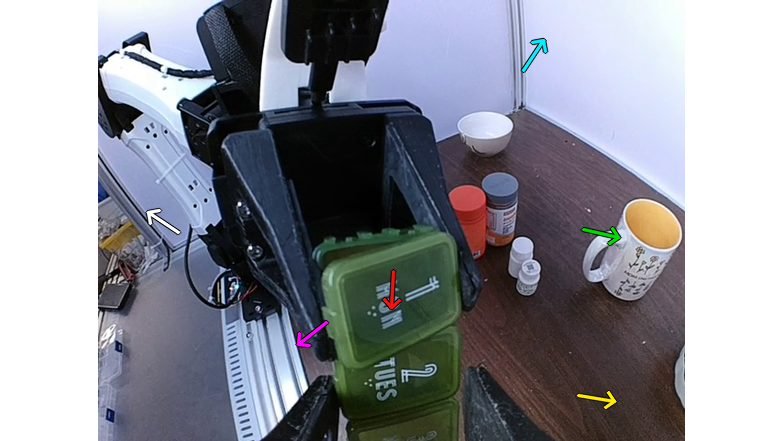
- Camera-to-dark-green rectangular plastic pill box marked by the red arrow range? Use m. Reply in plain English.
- By my estimate, the dark-green rectangular plastic pill box marked by the red arrow is 0.074 m from the camera.
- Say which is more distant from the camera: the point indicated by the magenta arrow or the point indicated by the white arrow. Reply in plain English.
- When the point indicated by the magenta arrow and the point indicated by the white arrow are compared by camera distance, the farther is the point indicated by the white arrow.
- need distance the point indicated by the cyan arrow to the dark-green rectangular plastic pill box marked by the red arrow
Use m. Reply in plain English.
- The dark-green rectangular plastic pill box marked by the red arrow lies at a distance from the point indicated by the cyan arrow of about 0.792 m.
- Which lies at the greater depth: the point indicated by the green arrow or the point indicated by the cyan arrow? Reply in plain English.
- Comparing the point indicated by the cyan arrow and the point indicated by the green arrow, the more distant object is the point indicated by the cyan arrow.
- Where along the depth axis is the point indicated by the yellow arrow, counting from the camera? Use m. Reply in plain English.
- Along the camera's viewing axis, the point indicated by the yellow arrow is 0.264 m out.
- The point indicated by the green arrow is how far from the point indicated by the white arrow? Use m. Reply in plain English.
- The straight-line distance between the point indicated by the white arrow and the point indicated by the green arrow is 0.863 m.
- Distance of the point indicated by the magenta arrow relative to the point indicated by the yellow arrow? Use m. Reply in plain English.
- The actual distance between the point indicated by the yellow arrow and the point indicated by the magenta arrow is close to 0.432 m.
